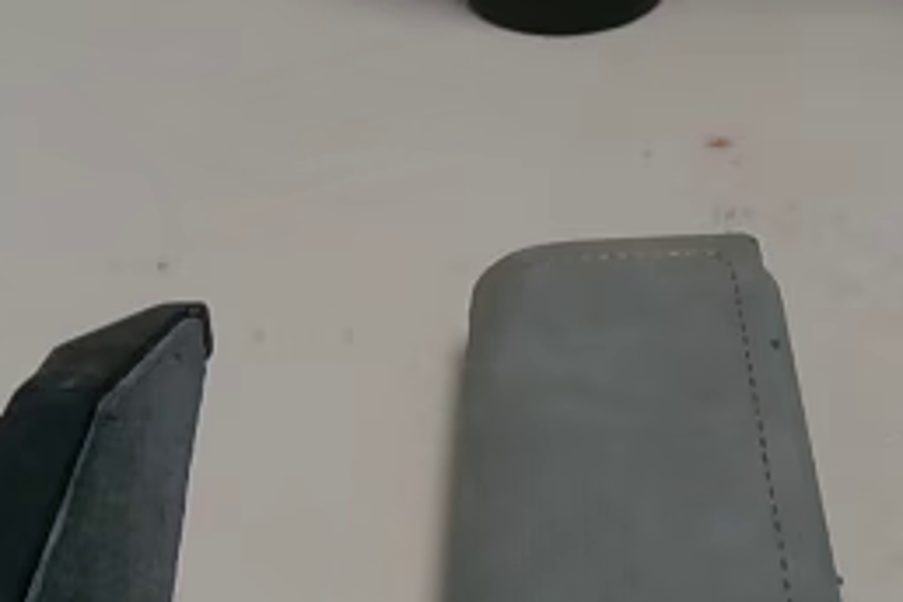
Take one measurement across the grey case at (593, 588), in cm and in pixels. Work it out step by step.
Physical size ≈ 5.6 cm
Endpoints: (447, 596), (835, 577)
Apparent size = √((835 - 447)² + (596 - 577)²) = 388 px
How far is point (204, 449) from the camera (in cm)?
26.2
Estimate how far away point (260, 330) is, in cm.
29.0
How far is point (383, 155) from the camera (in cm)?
34.1
